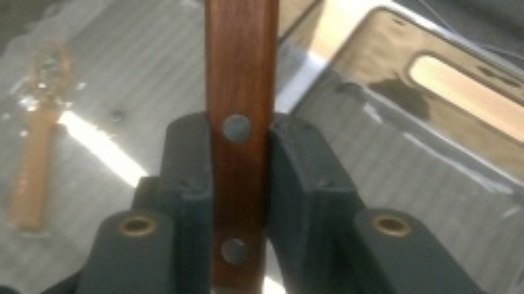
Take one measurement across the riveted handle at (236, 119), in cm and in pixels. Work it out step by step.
Actual size ≈ 1.1 cm
Edges: (209, 119), (271, 119)
Apparent size = 271 − 209 = 62 px
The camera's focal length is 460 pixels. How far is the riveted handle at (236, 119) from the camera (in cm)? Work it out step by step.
Distance = focal length × actual size / apparent size = 460 × 1.1 / 62 = 8.2 cm
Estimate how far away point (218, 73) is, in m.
0.08
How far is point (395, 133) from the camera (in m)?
0.31
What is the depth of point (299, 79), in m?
0.33
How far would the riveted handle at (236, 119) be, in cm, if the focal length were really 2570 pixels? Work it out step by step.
Distance = focal length × actual size / apparent size = 2570 × 1.1 / 62 = 45.6 cm
